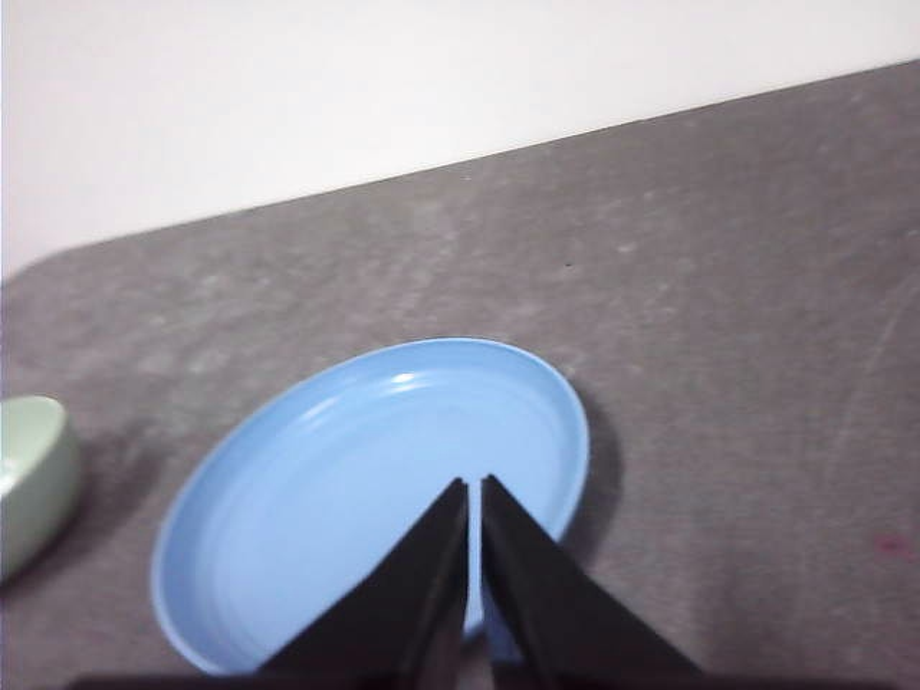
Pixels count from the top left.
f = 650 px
> Side of the blue plate at 360,490 with respect to the end effector: left or right?
Left
> Along the line the hand is pointing, how far ahead of the fingertips does the blue plate at 360,490 lie?
16.9 cm
